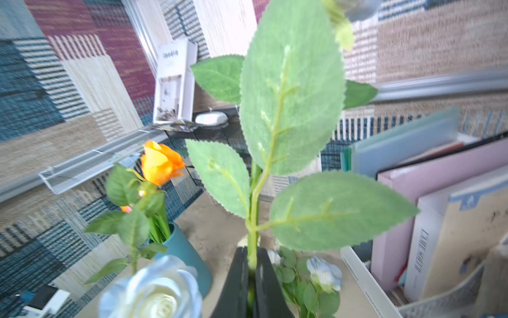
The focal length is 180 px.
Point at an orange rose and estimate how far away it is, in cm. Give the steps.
Position in the image: (163, 162)
Endpoints: (156, 184), (167, 146)
Size in the image = √((167 - 156)² + (184 - 146)²) = 40 px
Physical size ≈ 5.8 cm
Distance = focal length × physical size / size in the image = 180 × 5.8 / 40 = 26.1 cm
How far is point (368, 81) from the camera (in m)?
0.440
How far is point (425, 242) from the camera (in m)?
0.286
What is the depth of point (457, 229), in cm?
23.7
